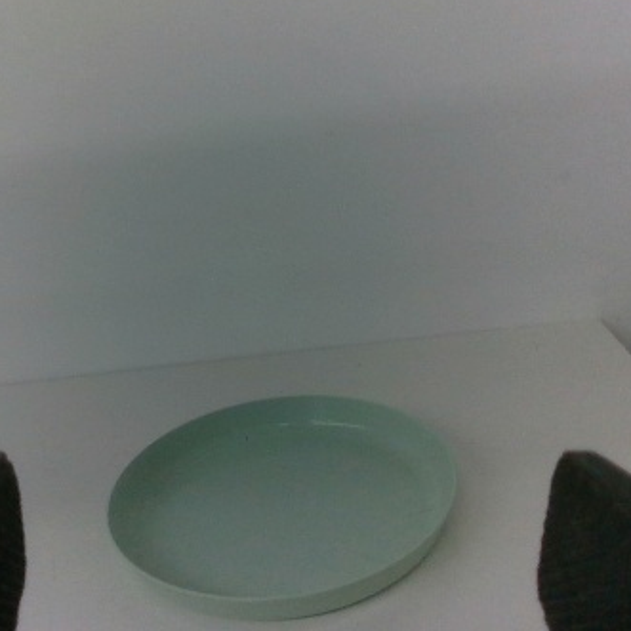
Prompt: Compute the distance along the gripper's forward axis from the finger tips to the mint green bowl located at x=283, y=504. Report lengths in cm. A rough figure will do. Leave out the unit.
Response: 30

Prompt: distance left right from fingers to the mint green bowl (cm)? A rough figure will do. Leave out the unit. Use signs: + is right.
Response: 2

